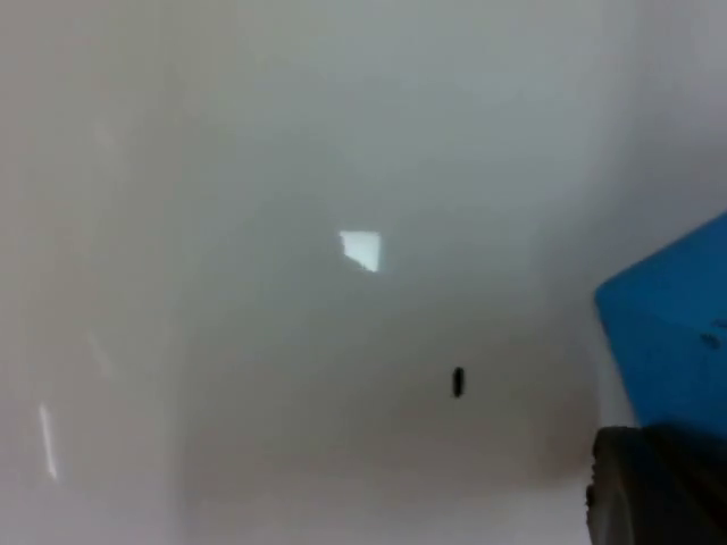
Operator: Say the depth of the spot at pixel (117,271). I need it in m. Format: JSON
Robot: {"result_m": 0.11}
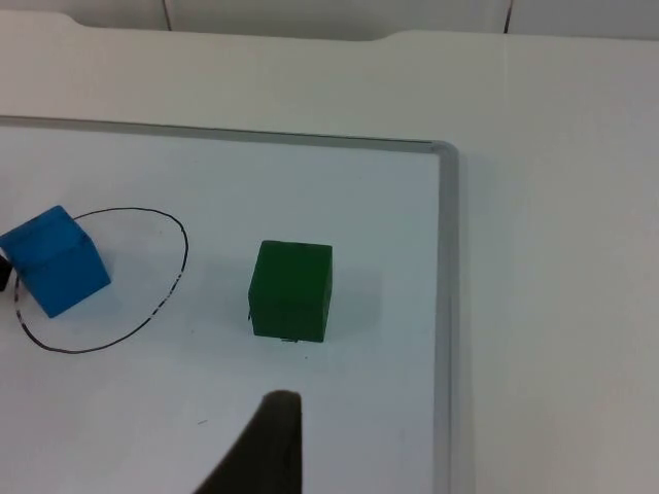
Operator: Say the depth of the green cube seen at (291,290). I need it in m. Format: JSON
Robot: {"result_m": 0.39}
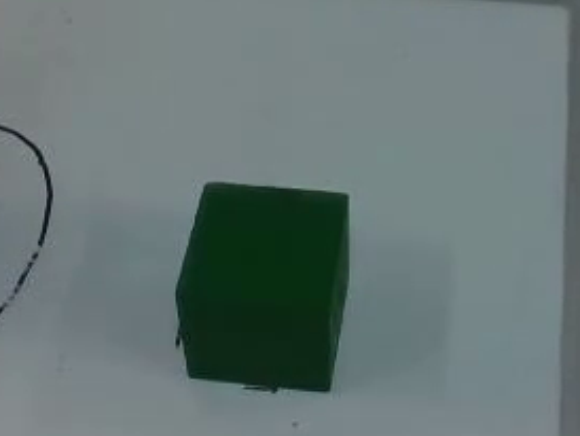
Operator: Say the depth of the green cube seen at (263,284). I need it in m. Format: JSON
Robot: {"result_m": 0.40}
